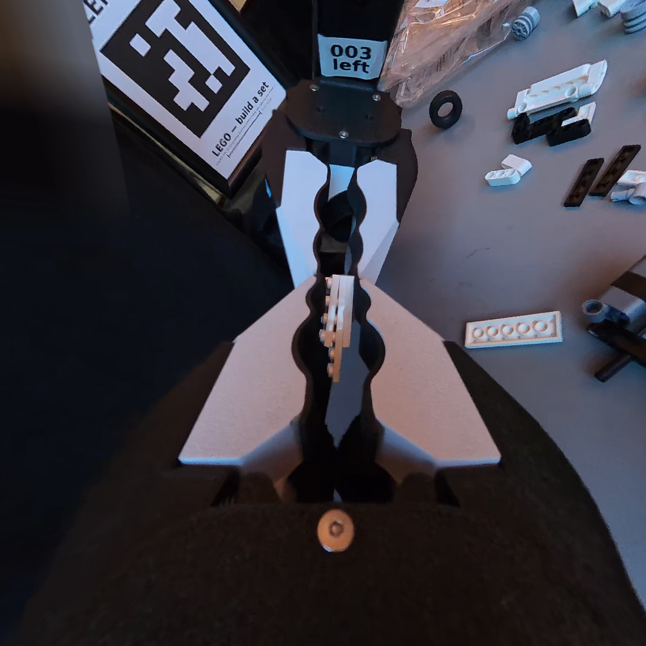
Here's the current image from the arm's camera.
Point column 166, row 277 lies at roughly 274 millimetres from the camera.
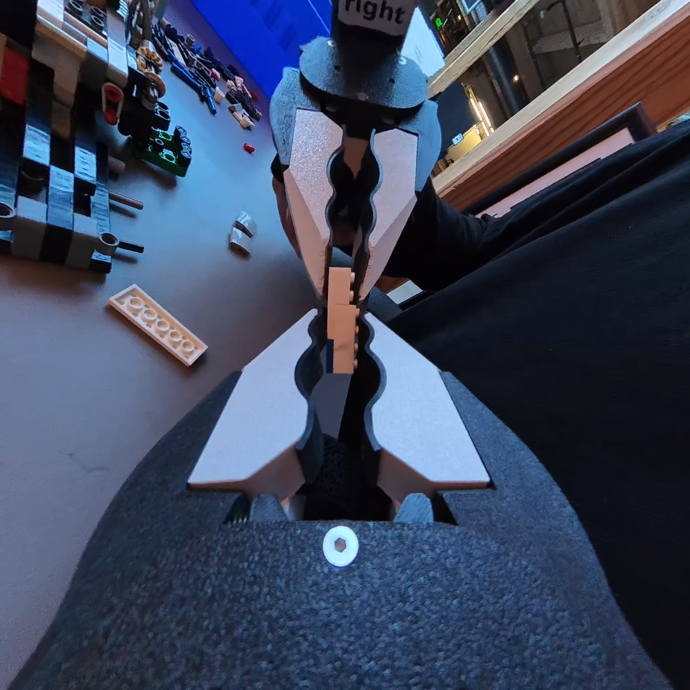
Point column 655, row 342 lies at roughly 174 millimetres from the camera.
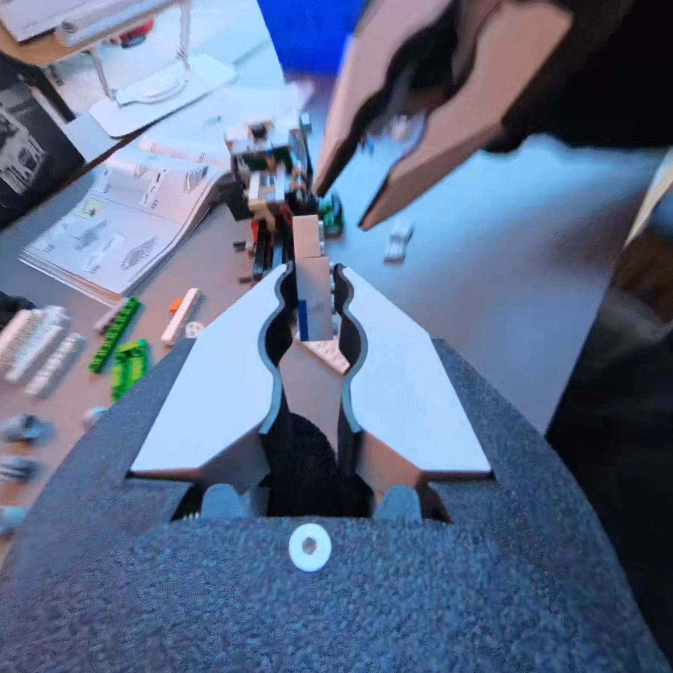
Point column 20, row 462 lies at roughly 226 millimetres from the camera.
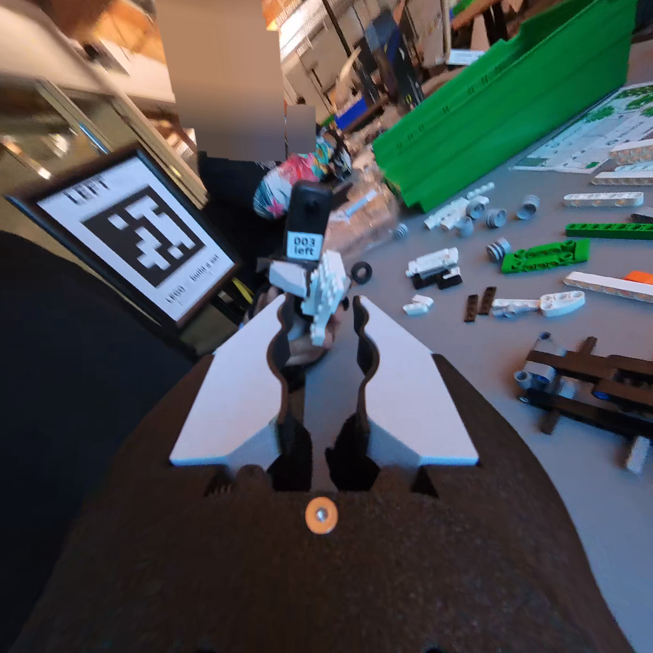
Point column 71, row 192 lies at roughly 455 millimetres from the camera.
